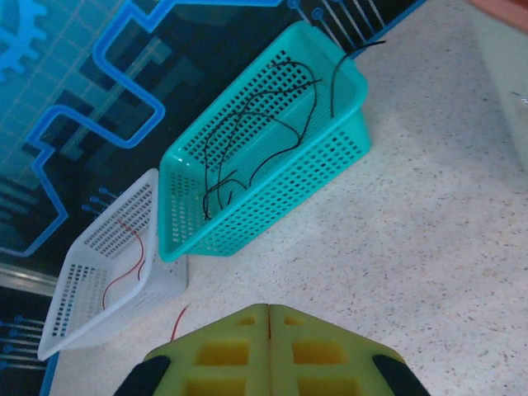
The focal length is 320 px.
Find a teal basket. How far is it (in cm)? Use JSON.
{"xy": [336, 142], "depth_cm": 38.0}
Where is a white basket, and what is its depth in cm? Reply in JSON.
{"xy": [107, 249], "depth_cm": 75.1}
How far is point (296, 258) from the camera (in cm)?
43.1
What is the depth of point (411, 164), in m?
0.38
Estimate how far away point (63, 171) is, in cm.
65.7
